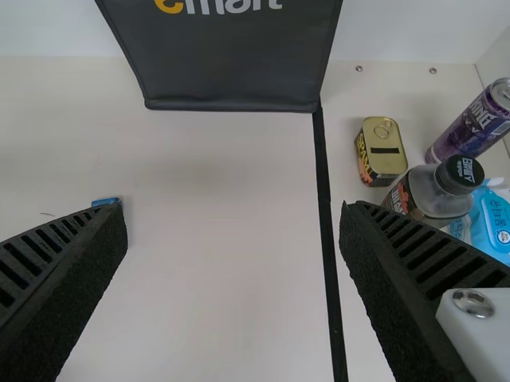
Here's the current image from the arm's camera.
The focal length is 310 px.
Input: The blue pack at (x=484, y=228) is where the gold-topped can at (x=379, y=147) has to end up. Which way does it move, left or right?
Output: right
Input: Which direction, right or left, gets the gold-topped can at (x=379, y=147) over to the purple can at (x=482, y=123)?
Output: right
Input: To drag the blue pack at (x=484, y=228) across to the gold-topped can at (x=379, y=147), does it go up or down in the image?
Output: up
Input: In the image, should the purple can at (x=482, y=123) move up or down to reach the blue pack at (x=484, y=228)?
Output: down
